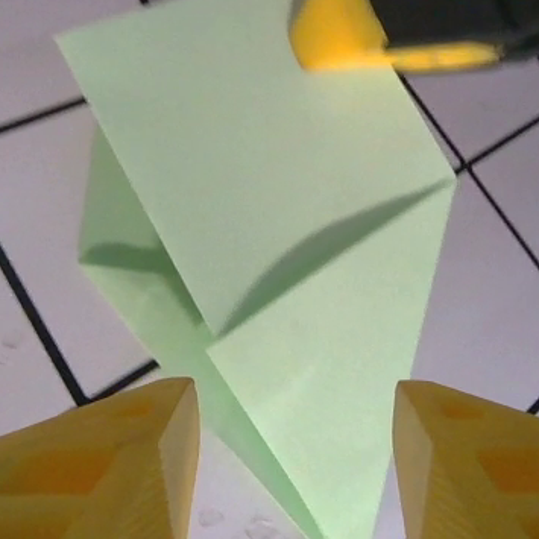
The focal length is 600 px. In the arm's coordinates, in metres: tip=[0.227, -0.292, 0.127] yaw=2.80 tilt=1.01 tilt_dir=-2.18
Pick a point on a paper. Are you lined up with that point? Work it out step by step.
Paper: at (269, 198)
Spot straight below the gripper: (148, 460)
Error right in the picture: about 0.021 m
Error up in the picture: about 0.075 m
Picture right, in the arm's axes = (cos(yaw), sin(yaw)) = (cos(2.80), sin(2.80)) = (-0.942, 0.335)
Picture up, in the arm's axes = (-sin(yaw), cos(yaw)) = (-0.335, -0.942)
Move = error right * picture right + error up * picture up = 0.021 * (-0.942, 0.335) + 0.075 * (-0.335, -0.942) = (-0.045, -0.064) m
Target = tip + move = (0.227, -0.292) + (-0.045, -0.064) = (0.182, -0.356) m
Distance to move = sqrt((-0.045)^2 + (-0.064)^2) = 0.078 m
Lined up (within 0.02 m)? 0.078 >= 0.02, so no
